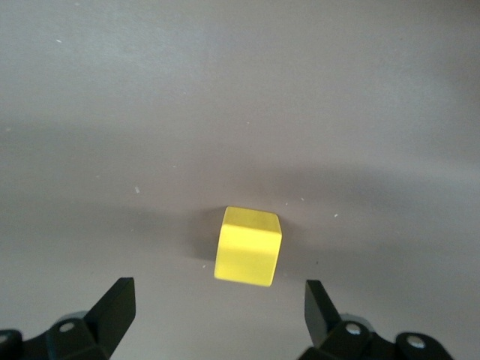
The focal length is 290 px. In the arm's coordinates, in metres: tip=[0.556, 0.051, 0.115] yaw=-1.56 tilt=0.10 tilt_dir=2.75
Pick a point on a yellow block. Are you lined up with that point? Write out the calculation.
Yellow block: pixel (250, 232)
Spot straight below the gripper: (231, 236)
Offset right in the image ≈ 0.016 m
Offset up in the image ≈ 0.002 m
Image right, in the arm's axes = (cos(yaw), sin(yaw)) = (cos(-1.56), sin(-1.56)) = (0.011, -1.000)
Image up, in the arm's axes = (-sin(yaw), cos(yaw)) = (1.000, 0.011)
Move = offset right × image right + offset up × image up = 0.016 × (0.011, -1.000) + 0.002 × (1.000, 0.011) = (0.002, -0.016) m
Goal = tip + move = (0.556, 0.051) + (0.002, -0.016) = (0.558, 0.035) m
Length of the move = √(0.002² + (-0.016)²) = 0.016 m
Lined up (within 0.02 m)? 0.016 < 0.02, so yes
